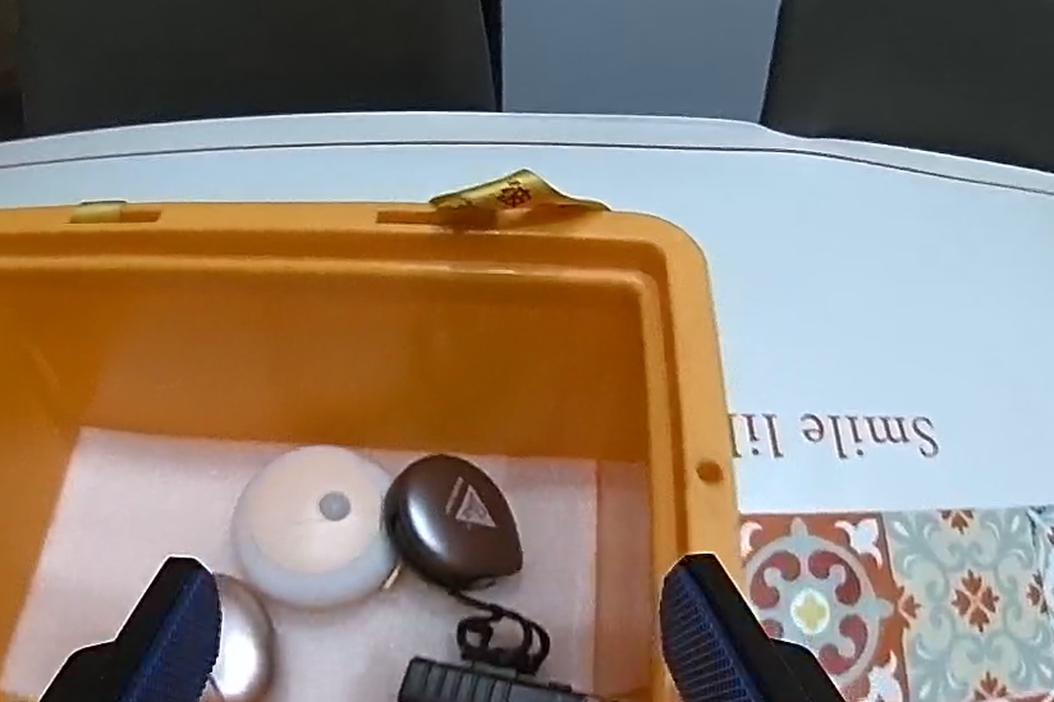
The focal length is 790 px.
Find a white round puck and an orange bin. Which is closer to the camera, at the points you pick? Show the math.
White round puck: at (316, 518), depth ≈ 30.2 cm
Orange bin: at (301, 230), depth ≈ 26.0 cm
Depths: 26.0 < 30.2
Answer: orange bin
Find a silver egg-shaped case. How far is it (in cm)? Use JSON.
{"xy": [243, 652], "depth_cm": 27.9}
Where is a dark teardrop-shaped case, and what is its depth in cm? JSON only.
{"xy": [454, 521], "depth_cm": 29.4}
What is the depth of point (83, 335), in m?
0.309
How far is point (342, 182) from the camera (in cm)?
49.6
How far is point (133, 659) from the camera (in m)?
0.088
